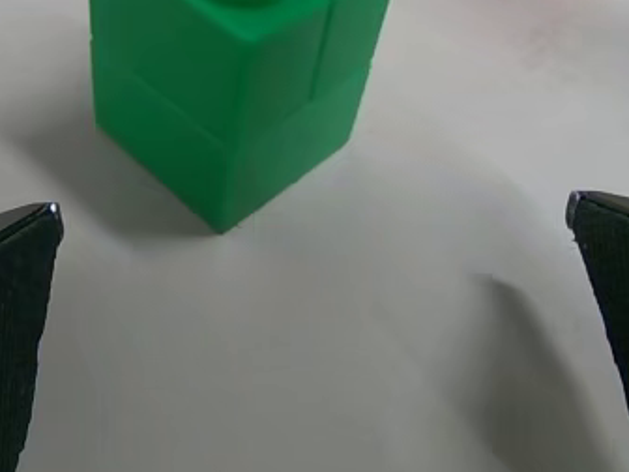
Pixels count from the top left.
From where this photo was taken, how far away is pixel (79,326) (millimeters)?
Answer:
97 mm
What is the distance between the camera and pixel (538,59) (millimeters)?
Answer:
151 mm
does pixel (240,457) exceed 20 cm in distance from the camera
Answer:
no
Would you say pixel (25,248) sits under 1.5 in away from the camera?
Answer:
no
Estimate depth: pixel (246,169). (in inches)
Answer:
4.0 in
